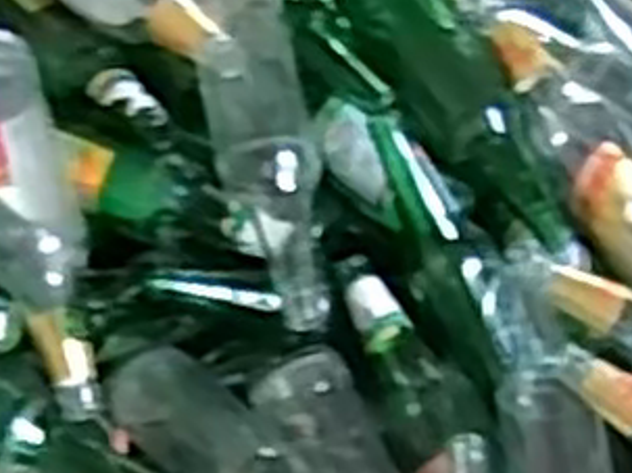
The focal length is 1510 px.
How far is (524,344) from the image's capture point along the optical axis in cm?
103.7

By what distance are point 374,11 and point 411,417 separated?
321 mm

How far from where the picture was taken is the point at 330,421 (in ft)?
3.379

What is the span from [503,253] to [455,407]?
0.370 feet

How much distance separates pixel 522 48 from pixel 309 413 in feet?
0.991

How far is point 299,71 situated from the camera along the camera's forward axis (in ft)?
3.643

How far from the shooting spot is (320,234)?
43.82 inches

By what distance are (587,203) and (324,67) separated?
220 mm

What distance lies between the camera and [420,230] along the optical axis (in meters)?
1.045

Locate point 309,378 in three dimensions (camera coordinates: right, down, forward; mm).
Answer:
(-4, 97, 1033)

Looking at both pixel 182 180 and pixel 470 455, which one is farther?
pixel 182 180

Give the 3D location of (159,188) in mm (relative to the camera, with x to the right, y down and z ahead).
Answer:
(-107, -32, 1061)

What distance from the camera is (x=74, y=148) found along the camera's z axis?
1.053 m

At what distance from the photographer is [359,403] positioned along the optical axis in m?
1.023

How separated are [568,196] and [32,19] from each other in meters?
0.413

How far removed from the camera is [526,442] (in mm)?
974

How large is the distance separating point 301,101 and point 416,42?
110mm

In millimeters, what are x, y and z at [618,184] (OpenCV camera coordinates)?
(209, -37, 1037)

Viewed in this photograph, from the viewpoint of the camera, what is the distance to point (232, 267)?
108.5 centimetres

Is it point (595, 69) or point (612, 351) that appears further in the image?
point (595, 69)
